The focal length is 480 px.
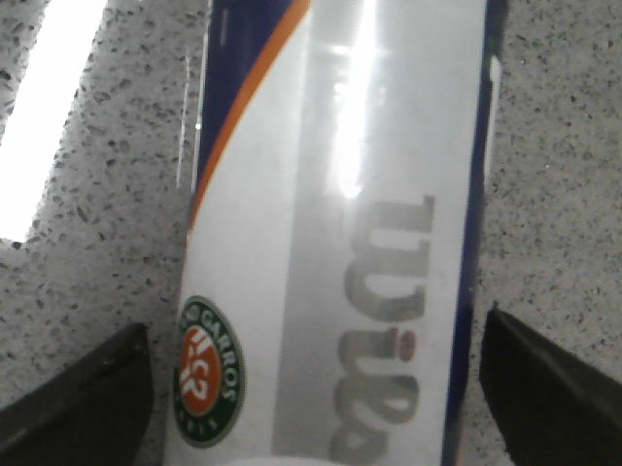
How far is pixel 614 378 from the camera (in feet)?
0.699

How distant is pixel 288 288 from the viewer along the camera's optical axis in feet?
0.263

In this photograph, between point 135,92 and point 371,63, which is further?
point 135,92

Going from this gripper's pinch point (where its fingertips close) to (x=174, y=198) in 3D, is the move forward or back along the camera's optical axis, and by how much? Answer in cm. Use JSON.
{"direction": "forward", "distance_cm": 2.9}

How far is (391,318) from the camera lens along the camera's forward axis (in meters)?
0.083

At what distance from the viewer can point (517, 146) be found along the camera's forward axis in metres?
0.189

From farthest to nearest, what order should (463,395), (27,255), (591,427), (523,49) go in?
(523,49) > (27,255) > (463,395) > (591,427)

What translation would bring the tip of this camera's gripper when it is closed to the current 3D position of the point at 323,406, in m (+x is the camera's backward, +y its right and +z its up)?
(0.035, 0.000, 0.001)

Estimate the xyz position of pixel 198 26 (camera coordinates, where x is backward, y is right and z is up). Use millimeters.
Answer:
(-146, -33, 59)

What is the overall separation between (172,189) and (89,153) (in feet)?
0.081

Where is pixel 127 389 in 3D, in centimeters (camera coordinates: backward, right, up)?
(-9.9, -3.7, -3.5)

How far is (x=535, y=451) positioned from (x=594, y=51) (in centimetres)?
17.4

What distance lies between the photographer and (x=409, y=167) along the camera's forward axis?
0.270 ft

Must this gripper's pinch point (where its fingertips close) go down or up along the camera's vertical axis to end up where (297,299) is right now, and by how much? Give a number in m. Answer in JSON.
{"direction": "up", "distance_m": 0.019}

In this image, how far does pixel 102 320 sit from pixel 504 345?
109 mm

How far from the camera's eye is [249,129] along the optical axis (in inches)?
3.22

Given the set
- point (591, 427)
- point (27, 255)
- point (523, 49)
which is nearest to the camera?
point (591, 427)

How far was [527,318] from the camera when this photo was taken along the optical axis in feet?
0.638

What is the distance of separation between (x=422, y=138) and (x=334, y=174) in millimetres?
17

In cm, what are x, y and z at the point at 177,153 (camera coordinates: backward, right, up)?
(-14.6, -4.0, 2.1)

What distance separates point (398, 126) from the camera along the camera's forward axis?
81 millimetres

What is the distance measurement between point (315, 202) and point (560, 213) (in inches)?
6.17

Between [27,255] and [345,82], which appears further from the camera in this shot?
[27,255]

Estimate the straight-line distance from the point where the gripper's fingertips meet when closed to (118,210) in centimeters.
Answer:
7.2

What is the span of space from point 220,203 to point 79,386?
0.041 metres

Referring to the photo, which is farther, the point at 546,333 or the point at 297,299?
the point at 546,333

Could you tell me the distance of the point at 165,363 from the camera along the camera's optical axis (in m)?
0.147
